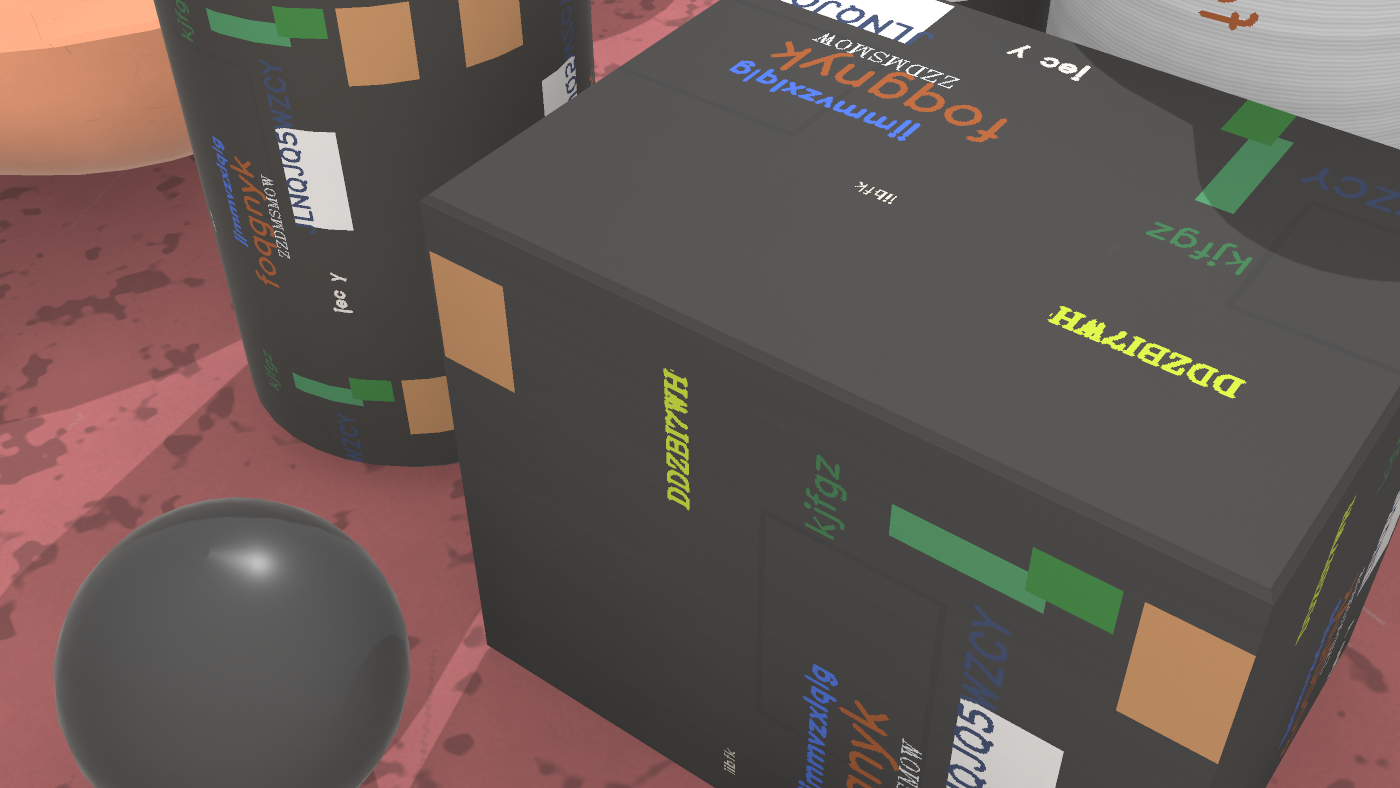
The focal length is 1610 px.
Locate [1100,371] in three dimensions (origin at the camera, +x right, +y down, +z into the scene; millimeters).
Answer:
(39, -2, 156)

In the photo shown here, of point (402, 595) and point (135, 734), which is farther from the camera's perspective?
point (402, 595)

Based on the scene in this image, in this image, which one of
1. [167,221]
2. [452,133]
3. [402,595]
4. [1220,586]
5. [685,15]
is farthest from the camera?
[685,15]

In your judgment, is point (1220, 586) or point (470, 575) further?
point (470, 575)

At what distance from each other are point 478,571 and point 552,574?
0.055 feet

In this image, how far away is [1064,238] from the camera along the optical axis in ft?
0.563

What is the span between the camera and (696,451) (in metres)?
0.173

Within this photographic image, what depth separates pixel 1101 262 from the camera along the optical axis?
168 millimetres

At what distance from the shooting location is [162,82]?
0.885 feet

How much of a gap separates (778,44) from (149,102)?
12.6 centimetres

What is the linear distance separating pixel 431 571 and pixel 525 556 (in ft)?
0.125

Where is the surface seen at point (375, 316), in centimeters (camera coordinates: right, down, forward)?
(-4.7, -1.1, 23.1)

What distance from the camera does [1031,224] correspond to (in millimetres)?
174

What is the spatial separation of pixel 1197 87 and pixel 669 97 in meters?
0.064

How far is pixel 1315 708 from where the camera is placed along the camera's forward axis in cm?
22.2

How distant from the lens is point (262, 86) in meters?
0.207

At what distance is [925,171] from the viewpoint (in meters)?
0.181
